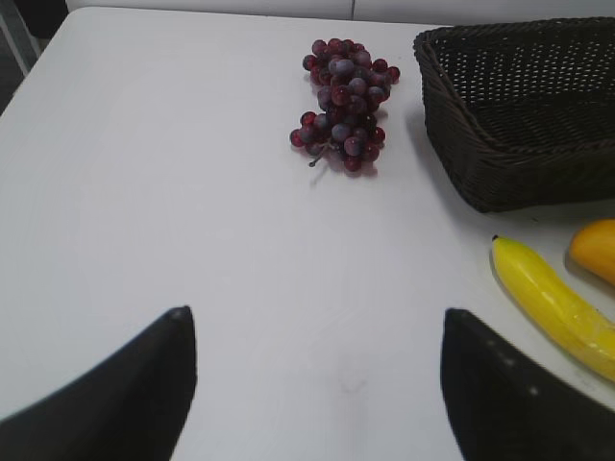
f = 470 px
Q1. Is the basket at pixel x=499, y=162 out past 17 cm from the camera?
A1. yes

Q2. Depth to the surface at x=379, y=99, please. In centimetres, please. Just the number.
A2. 45.1

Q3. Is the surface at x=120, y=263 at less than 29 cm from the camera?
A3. no

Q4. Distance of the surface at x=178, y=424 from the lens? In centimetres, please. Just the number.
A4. 10.7

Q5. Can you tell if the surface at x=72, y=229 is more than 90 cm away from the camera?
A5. no

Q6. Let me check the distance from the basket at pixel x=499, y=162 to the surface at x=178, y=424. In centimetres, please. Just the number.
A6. 30.8

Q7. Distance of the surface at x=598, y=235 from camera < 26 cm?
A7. no

